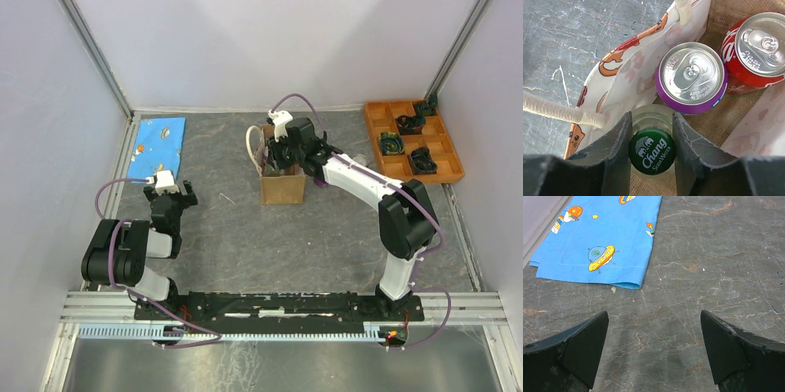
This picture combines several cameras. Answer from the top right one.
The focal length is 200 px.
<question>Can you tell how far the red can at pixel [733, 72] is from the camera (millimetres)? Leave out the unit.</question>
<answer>178</answer>
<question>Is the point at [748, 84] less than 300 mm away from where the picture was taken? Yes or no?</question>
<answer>Yes.</answer>
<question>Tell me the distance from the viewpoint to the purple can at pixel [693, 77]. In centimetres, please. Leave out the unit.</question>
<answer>16.8</answer>
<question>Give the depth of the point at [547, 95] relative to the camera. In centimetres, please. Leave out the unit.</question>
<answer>30.9</answer>
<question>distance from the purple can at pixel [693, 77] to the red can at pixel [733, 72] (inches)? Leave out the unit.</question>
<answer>1.6</answer>
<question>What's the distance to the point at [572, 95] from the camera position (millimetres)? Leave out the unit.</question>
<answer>303</answer>
